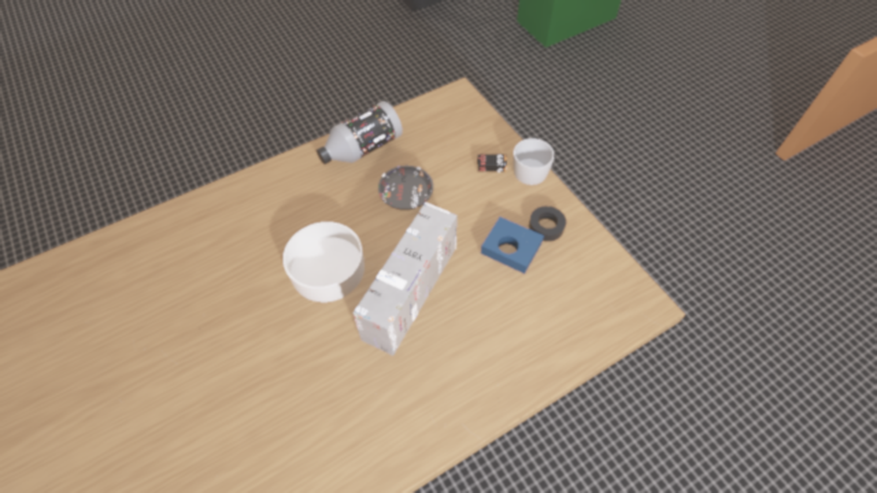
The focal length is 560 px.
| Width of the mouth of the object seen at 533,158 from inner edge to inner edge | 0.06 m |
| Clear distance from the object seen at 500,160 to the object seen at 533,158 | 0.01 m |
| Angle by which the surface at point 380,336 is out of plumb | 0 deg |
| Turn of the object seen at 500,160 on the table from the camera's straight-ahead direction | 90 deg |
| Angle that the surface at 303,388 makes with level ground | 0 deg |
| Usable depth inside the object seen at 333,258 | 0.04 m |
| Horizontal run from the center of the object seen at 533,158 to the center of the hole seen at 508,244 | 0.18 m |
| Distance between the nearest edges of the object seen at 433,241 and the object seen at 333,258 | 0.05 m |
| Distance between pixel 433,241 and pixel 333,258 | 0.18 m |
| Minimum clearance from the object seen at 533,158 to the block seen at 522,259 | 0.10 m |
